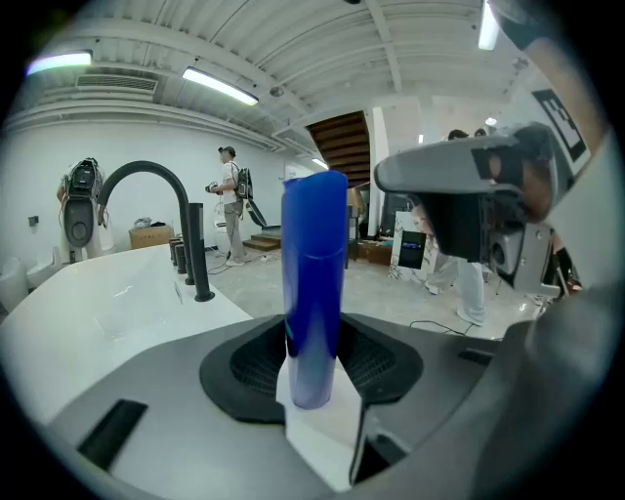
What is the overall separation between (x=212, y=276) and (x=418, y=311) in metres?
2.33

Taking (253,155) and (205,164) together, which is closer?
(205,164)

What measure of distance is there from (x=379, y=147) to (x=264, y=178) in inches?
114.21

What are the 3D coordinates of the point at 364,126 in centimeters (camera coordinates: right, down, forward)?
(111.4, -244.0, 246.2)

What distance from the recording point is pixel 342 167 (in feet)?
12.30

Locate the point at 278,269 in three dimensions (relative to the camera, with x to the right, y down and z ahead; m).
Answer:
(-0.449, 0.345, 2.036)

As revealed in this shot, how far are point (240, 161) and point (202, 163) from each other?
928 millimetres

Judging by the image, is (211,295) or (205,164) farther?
(205,164)

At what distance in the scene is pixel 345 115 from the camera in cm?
238.4

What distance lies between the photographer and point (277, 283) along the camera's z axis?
63.64 inches

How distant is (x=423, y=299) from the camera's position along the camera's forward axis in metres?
1.25

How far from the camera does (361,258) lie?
2375 millimetres

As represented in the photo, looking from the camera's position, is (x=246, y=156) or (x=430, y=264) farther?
(x=246, y=156)

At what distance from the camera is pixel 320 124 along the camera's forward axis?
8.796ft

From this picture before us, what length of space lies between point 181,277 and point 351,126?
12.031 feet

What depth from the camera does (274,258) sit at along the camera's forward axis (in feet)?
8.10

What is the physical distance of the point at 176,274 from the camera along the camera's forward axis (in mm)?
384
